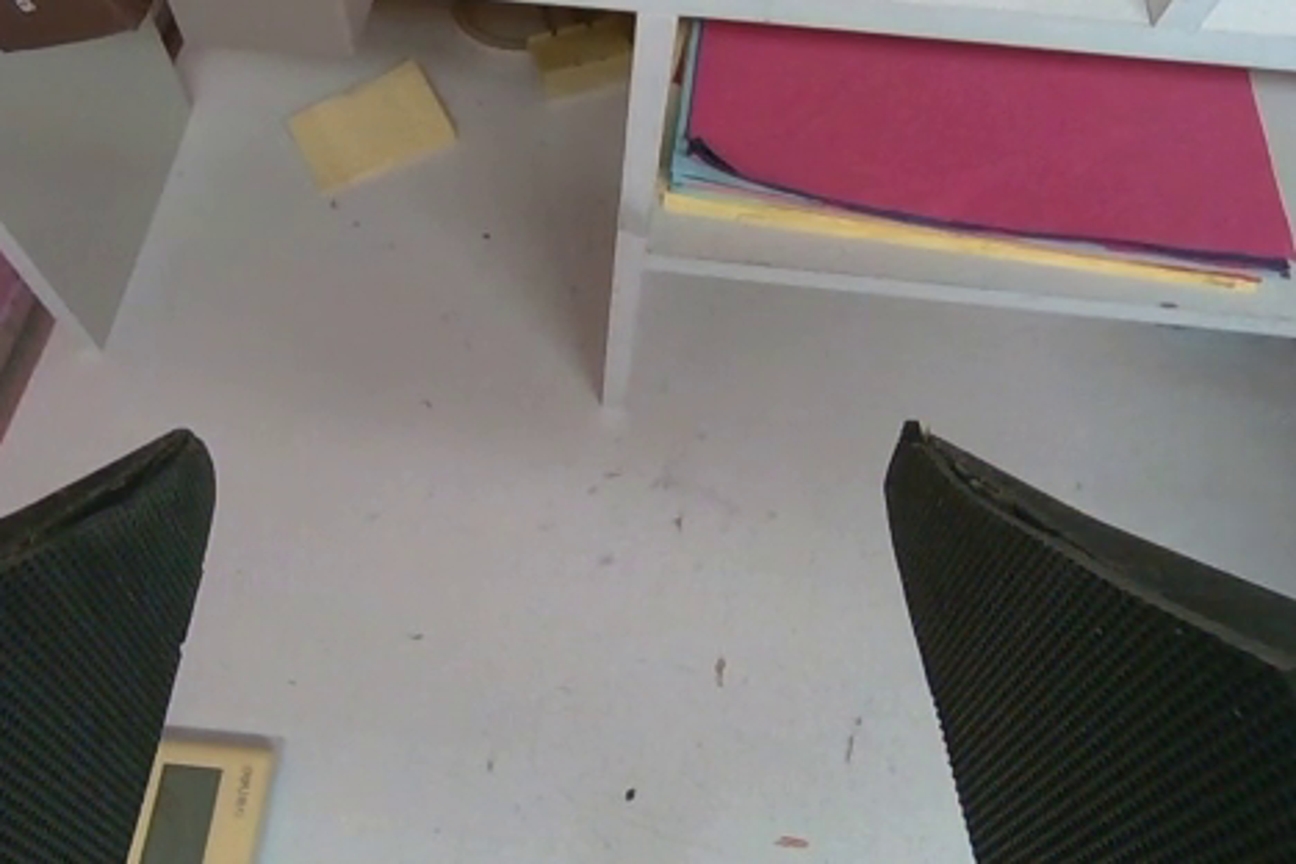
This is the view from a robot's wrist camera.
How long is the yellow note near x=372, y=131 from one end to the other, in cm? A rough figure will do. That's around 8 centimetres.
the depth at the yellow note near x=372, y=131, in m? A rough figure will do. I'd estimate 0.56 metres.
